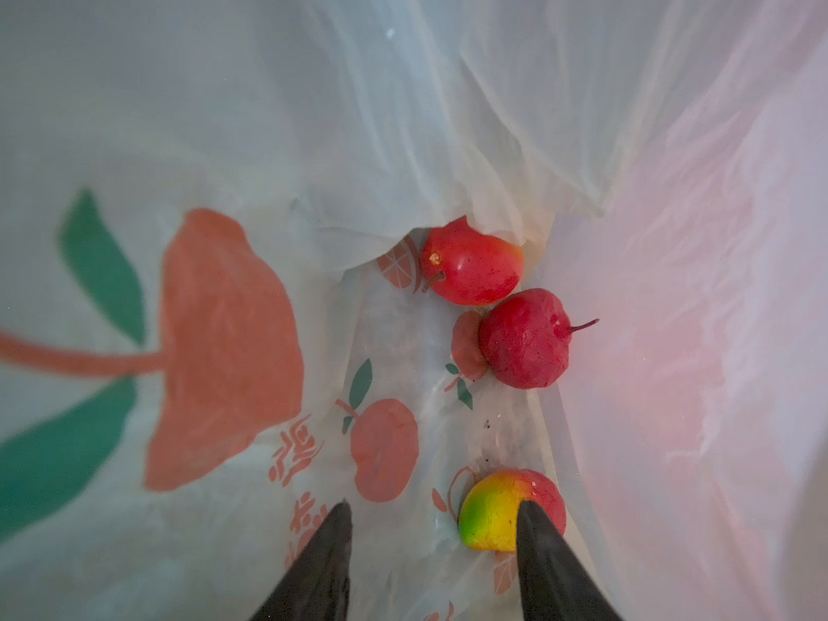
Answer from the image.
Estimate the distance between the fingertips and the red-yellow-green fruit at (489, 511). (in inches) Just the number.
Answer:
5.3
